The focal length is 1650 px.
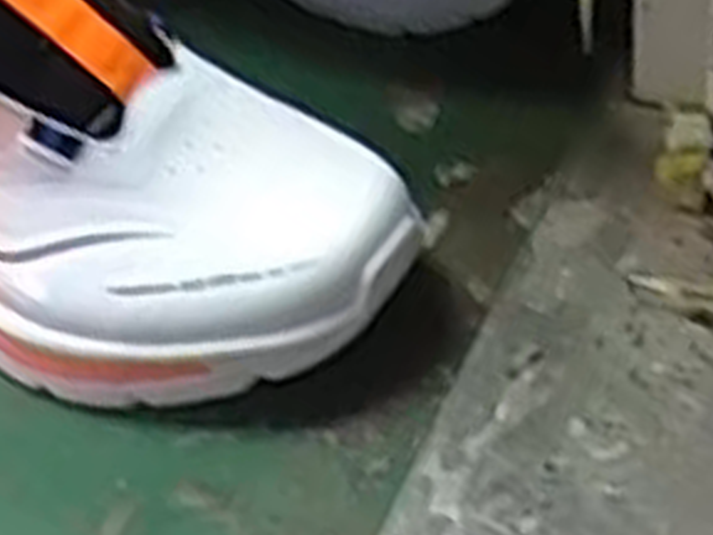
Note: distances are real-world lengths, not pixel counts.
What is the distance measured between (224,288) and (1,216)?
7.0cm

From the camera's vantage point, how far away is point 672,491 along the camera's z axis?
403 mm

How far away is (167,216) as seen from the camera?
457mm

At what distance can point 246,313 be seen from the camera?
0.449 m

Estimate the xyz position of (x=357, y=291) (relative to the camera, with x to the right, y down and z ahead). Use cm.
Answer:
(0.0, 0.6, 44.6)

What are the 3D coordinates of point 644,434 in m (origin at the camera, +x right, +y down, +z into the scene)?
(0.072, 0.041, 0.416)

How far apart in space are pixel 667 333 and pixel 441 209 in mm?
106

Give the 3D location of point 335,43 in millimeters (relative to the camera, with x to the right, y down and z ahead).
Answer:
(-7, -80, 583)

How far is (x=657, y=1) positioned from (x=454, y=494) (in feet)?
0.522

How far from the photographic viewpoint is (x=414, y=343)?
0.492m

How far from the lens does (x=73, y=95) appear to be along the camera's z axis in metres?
0.455

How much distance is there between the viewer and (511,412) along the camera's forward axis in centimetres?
42.4

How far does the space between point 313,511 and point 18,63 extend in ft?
0.479

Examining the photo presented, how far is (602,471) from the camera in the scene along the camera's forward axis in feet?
1.342

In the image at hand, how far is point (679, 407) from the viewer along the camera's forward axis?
42.1 cm

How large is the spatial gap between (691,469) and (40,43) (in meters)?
0.207

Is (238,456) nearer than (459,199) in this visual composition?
Yes

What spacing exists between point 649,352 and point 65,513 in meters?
0.162

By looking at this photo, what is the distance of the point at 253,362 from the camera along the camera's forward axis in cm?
45.4
